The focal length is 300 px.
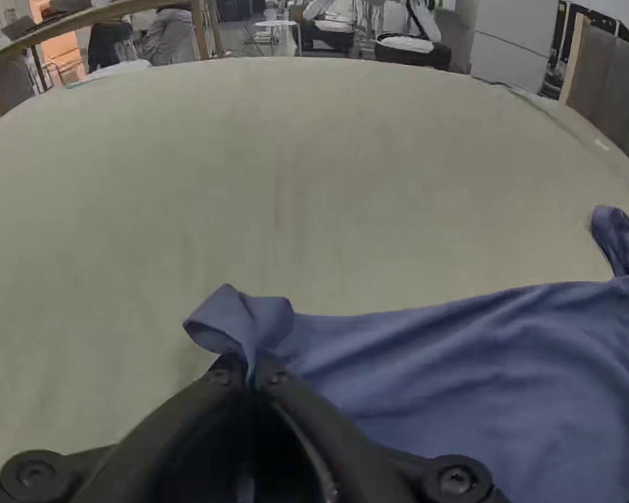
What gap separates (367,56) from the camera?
279.8cm

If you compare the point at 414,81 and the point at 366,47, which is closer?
the point at 414,81

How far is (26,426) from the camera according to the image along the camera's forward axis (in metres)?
0.10

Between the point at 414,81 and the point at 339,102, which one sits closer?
the point at 339,102

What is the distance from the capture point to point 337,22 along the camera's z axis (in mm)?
2705

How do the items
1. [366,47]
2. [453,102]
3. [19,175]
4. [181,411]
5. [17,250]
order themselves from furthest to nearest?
[366,47]
[453,102]
[19,175]
[17,250]
[181,411]

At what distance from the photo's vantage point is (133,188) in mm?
259

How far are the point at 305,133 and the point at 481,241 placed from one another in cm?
24.0

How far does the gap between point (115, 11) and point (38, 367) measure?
1693mm

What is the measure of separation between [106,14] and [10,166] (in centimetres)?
133.8

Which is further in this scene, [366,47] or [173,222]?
[366,47]

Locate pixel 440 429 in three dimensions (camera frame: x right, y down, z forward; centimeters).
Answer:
(6.9, 9.0, 12.9)

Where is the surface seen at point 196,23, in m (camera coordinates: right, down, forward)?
(-0.540, -1.177, 1.121)

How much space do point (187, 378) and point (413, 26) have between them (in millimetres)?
3279

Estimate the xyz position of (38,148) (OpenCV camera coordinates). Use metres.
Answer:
(-0.460, -0.176, 0.325)

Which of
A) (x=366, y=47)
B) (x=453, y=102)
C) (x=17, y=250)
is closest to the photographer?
(x=17, y=250)

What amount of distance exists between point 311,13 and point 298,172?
345.3cm

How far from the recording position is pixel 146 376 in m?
0.14

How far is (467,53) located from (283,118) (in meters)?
3.05

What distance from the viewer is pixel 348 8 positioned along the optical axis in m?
2.89

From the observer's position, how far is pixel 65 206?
23.2 centimetres

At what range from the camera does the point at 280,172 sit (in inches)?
11.44

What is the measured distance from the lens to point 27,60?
1.20 m
